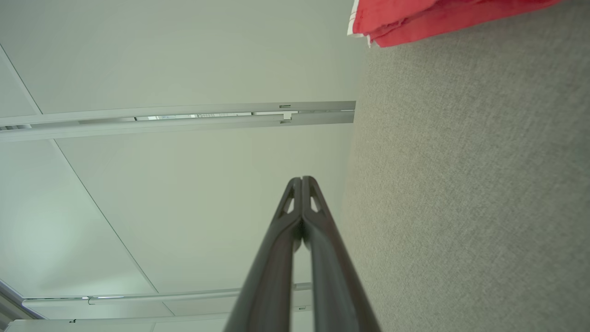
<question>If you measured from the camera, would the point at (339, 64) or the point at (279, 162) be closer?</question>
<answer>The point at (339, 64)</answer>
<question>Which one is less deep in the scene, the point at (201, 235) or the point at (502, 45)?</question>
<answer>The point at (502, 45)</answer>
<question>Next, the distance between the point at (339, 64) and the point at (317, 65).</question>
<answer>Approx. 2.4 in</answer>
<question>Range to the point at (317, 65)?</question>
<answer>Approx. 23.6 in</answer>
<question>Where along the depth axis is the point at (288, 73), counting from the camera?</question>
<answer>Approx. 23.8 in</answer>
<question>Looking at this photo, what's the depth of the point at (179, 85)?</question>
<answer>Approx. 23.8 in</answer>
